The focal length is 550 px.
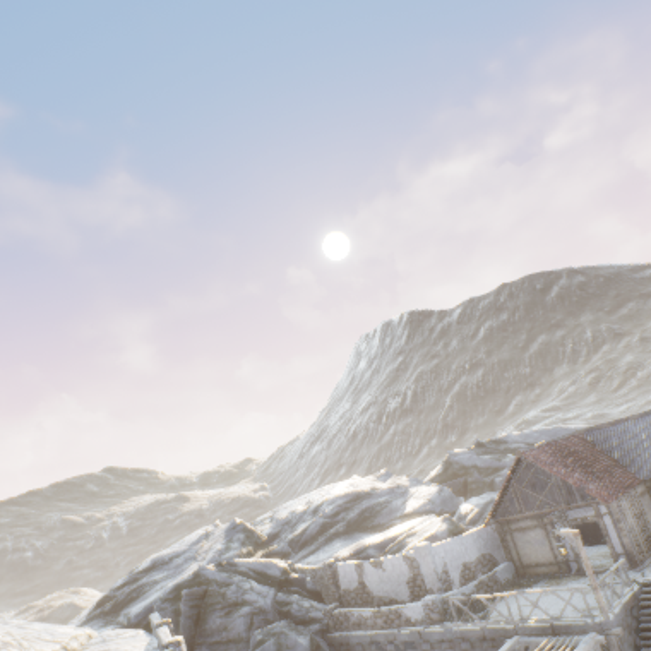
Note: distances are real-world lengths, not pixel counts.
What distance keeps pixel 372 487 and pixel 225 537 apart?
41.3ft

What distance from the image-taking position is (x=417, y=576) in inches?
955

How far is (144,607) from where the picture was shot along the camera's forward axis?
3030 centimetres

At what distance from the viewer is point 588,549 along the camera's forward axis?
28.6 m

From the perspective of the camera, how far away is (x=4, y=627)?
28292 mm

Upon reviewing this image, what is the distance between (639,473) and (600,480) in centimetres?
364

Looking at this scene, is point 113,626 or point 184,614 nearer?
point 184,614

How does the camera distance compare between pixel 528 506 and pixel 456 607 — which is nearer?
pixel 456 607

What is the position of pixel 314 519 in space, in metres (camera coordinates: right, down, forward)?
(-0.80, 14.40, 38.72)

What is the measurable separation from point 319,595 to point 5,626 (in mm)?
17147

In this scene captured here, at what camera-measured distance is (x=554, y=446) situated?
27.4 meters

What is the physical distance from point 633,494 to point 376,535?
15.9 m

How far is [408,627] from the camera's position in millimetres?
23305

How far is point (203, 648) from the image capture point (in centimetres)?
2659

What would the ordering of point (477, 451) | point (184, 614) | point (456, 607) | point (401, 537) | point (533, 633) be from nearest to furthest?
point (533, 633), point (456, 607), point (184, 614), point (401, 537), point (477, 451)

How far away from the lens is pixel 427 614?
22598 mm

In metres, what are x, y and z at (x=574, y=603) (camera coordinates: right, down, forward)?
(9.62, 10.90, 20.40)

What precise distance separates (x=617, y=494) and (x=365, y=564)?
1205 centimetres

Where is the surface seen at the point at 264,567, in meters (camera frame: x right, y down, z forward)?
(-3.40, 13.79, 29.70)

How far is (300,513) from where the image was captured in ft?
134

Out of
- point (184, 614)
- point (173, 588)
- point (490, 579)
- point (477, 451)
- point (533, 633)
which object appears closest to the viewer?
point (533, 633)

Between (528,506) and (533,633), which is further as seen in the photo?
(528,506)

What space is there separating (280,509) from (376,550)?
574 inches
